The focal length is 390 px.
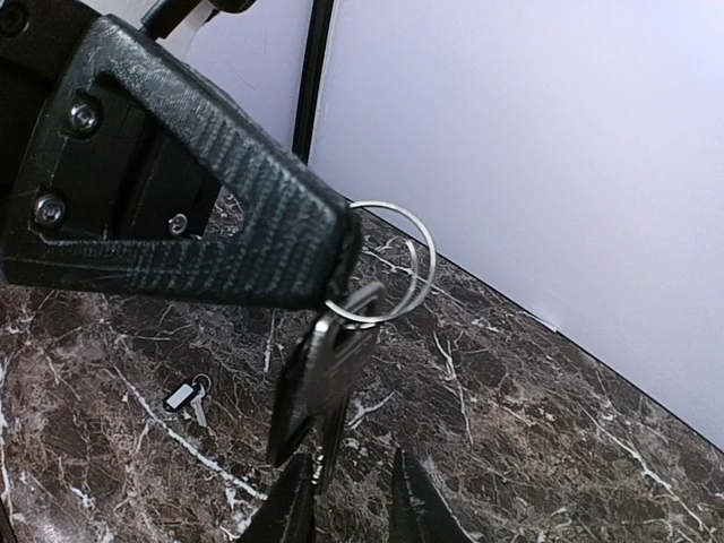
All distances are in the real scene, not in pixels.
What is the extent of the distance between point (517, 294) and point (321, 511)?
47.8cm

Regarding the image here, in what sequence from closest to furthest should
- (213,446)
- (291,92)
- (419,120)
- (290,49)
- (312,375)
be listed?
(312,375)
(213,446)
(419,120)
(290,49)
(291,92)

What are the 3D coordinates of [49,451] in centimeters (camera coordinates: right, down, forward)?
(-29.2, 17.3, 26.7)

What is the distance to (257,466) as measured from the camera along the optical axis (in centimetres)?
32.2

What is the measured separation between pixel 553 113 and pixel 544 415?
416mm

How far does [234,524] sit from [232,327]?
23.7 centimetres

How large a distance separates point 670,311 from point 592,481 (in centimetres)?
28.3

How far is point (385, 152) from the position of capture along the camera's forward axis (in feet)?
2.316

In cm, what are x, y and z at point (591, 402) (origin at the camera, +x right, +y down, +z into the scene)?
(33.3, 18.0, 44.8)

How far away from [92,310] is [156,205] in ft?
1.436

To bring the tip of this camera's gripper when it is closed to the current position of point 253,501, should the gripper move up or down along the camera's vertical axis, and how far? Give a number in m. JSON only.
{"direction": "down", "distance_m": 0.150}

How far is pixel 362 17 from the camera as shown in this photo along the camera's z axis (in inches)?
24.56

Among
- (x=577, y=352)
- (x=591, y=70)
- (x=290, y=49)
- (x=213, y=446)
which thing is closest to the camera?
(x=213, y=446)

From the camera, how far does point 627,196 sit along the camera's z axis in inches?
17.48

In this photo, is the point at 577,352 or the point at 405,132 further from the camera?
the point at 405,132

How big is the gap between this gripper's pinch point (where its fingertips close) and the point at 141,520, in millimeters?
288

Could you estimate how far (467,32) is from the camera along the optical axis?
1.681ft

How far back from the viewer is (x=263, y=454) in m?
0.333

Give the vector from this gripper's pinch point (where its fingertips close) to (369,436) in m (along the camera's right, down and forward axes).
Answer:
(0.018, 0.115, 0.278)

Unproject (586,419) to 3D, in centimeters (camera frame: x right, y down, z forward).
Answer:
(31.2, 19.4, 42.4)

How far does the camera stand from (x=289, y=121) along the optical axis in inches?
30.99

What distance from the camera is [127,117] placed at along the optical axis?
0.072 metres

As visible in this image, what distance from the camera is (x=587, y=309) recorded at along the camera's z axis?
53.8 centimetres

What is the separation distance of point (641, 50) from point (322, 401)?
580 millimetres

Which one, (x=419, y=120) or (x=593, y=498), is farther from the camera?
(x=419, y=120)

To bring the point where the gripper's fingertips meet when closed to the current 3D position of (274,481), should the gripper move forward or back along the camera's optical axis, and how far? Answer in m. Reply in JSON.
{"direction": "forward", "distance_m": 0.220}

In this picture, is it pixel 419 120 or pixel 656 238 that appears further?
pixel 419 120
